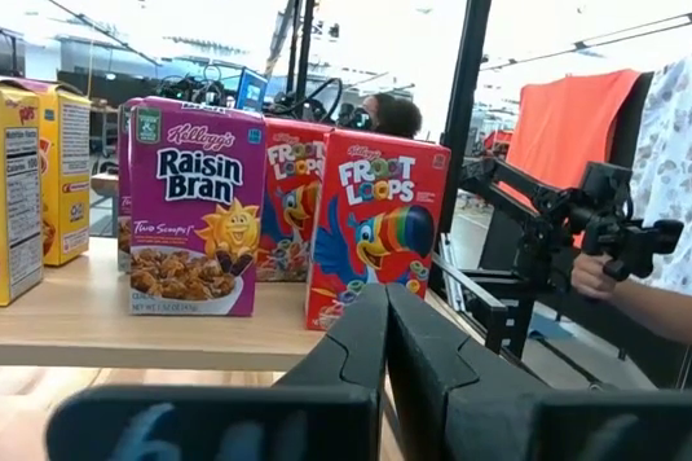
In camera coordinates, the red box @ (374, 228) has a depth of 25.7 cm.
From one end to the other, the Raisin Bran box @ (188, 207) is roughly 12.8 cm.
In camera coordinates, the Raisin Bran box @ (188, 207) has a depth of 24.9 cm.
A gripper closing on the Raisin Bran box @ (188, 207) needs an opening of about 7.4 cm.
